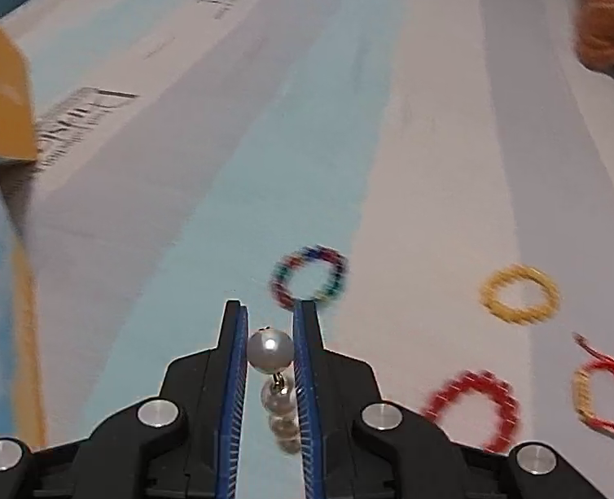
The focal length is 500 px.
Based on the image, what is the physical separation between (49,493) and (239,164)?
1.533ft

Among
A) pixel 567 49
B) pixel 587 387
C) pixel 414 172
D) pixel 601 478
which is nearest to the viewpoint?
pixel 601 478

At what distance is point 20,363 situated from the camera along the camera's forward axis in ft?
0.92

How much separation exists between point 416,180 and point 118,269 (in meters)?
0.30

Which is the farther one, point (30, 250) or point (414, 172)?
point (414, 172)

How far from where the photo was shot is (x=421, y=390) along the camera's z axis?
1.075 feet

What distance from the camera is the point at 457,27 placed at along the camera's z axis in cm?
83.0

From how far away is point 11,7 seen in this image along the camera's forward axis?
95.9 centimetres

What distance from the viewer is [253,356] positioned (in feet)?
0.39

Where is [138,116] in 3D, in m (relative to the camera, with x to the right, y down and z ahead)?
(-0.209, -0.163, 0.583)

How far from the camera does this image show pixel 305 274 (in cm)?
40.1

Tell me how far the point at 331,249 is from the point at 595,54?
2.253 ft

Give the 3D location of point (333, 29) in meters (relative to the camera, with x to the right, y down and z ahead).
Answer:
(0.049, -0.377, 0.805)

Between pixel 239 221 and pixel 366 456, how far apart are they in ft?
1.25

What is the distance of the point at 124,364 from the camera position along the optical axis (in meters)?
0.33

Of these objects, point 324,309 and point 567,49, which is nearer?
point 324,309

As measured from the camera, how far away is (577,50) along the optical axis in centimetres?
79.3
